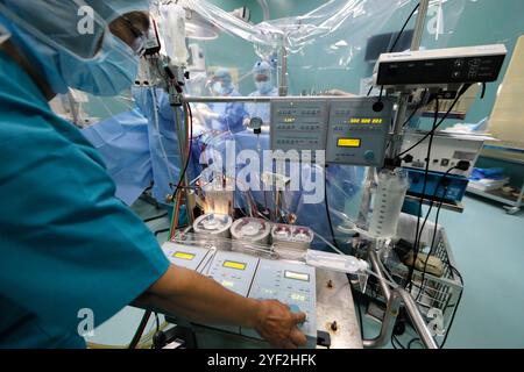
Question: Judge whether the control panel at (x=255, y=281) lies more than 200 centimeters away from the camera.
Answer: No

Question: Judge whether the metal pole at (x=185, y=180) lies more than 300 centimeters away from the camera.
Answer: No

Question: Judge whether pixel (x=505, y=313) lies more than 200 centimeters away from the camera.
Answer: No

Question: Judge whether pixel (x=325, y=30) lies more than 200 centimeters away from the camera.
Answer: No

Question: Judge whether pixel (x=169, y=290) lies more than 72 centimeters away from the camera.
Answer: No

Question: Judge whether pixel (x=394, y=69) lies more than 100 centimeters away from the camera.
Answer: No

